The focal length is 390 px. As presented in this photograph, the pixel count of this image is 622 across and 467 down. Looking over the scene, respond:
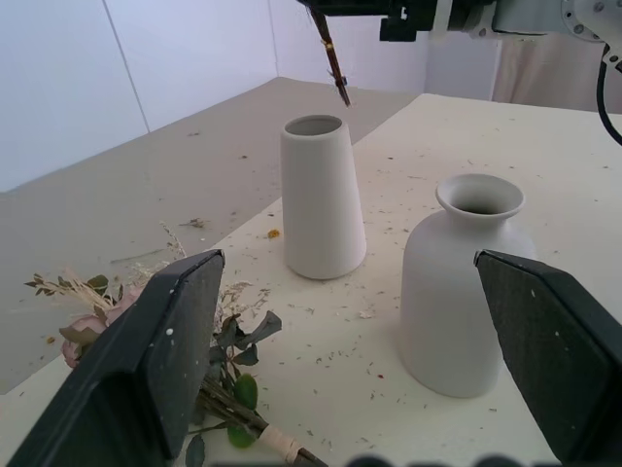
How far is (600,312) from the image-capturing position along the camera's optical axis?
6.6 centimetres

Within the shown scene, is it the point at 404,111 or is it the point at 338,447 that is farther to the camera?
the point at 404,111

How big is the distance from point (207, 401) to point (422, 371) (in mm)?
140

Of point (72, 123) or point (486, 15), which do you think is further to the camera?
point (72, 123)

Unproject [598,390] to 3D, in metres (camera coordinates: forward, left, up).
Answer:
(0.061, -0.046, -0.025)

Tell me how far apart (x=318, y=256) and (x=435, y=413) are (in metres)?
0.15

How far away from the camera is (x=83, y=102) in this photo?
616 millimetres

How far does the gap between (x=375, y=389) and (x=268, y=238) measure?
20.6 centimetres

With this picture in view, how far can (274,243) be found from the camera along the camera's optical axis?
409 millimetres

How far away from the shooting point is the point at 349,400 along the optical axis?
0.852 feet

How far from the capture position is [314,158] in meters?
0.29

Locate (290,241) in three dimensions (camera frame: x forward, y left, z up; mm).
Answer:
(347, 19, -5)

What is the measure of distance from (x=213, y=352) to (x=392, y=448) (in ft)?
0.41

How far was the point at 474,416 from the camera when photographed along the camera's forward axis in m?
0.24

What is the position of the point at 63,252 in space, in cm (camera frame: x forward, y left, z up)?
(42.7, 27.8, -1.9)

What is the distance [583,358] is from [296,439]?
0.709ft

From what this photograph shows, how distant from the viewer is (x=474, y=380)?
243 mm

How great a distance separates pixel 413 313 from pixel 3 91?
623 mm

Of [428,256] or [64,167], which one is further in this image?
[64,167]

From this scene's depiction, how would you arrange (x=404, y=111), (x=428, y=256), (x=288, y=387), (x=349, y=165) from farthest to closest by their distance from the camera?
(x=404, y=111), (x=349, y=165), (x=288, y=387), (x=428, y=256)

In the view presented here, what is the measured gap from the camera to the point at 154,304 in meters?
0.07

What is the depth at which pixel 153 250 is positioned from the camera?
1.363 feet

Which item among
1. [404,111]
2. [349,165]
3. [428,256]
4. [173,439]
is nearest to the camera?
[173,439]
